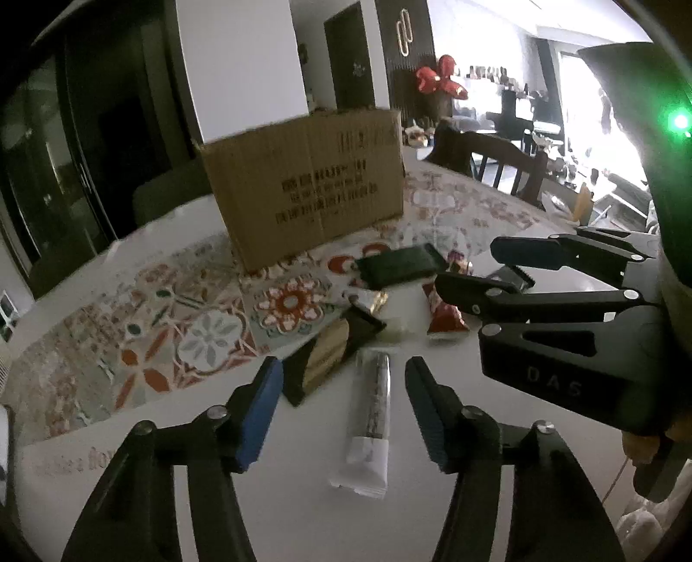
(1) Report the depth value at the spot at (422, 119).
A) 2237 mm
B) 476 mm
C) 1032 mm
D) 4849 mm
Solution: A) 2237 mm
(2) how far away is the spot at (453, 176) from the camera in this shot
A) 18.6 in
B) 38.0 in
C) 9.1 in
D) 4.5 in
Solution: A) 18.6 in
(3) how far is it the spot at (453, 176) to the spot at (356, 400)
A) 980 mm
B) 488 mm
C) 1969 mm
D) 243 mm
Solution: B) 488 mm
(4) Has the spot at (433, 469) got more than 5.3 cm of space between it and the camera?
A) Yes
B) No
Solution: A) Yes
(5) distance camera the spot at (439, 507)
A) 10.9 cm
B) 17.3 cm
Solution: A) 10.9 cm
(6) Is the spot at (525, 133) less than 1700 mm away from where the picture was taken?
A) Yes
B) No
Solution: B) No
